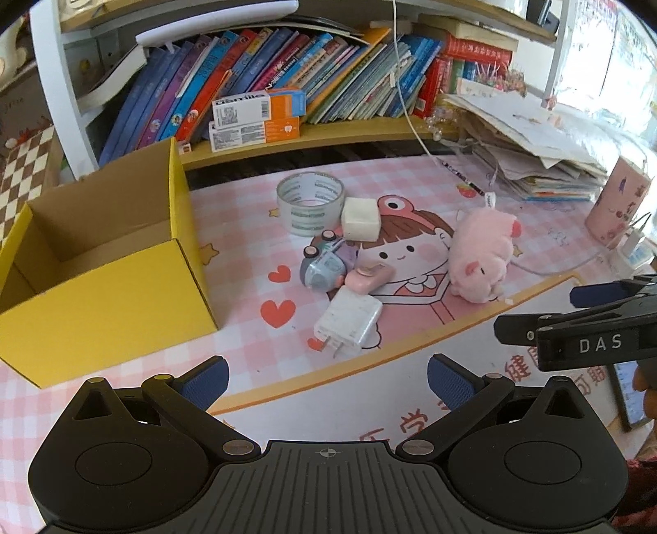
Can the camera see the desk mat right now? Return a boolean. true
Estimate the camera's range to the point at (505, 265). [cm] ~28.2cm
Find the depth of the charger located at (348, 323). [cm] ~25.9cm
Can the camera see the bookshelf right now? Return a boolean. true
